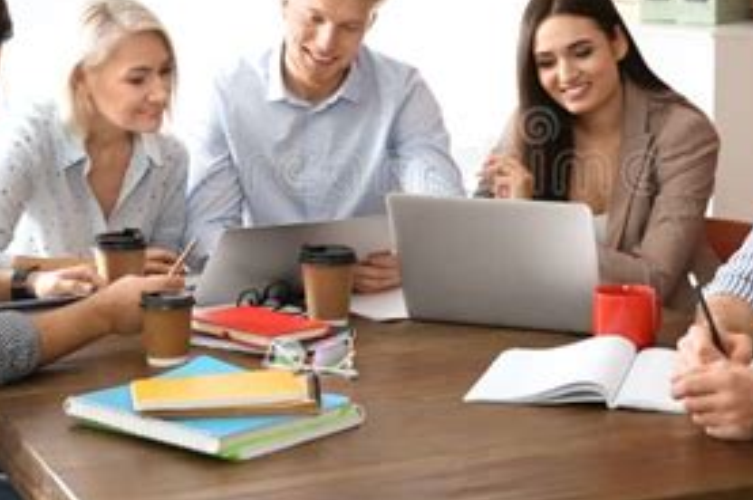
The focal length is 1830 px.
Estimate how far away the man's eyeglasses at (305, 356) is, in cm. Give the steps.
Edge pixels: (262, 361), (356, 352)
Real span ≈ 13.4 cm
Span in pixels = sqrt((356 - 262)^2 + (361 - 352)^2) = 94 px
Depth = focal length * real span / span in pixels = 1830 * 13.4 / 94 = 260.9 cm
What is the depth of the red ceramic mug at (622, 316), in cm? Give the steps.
Edge pixels: (592, 316), (660, 316)
Real span ≈ 9.9 cm
Span in pixels = 660 - 592 = 68 px
Depth = focal length * real span / span in pixels = 1830 * 9.9 / 68 = 266.4 cm
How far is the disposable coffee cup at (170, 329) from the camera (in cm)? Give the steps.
Edge pixels: (168, 291), (168, 368)
Real span ≈ 10.9 cm
Span in pixels = 368 - 291 = 77 px
Depth = focal length * real span / span in pixels = 1830 * 10.9 / 77 = 259.1 cm
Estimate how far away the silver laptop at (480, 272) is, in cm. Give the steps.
Edge pixels: (396, 255), (599, 267)
Real span ≈ 31.4 cm
Span in pixels = sqrt((599 - 396)^2 + (267 - 255)^2) = 203 px
Depth = focal length * real span / span in pixels = 1830 * 31.4 / 203 = 283.1 cm
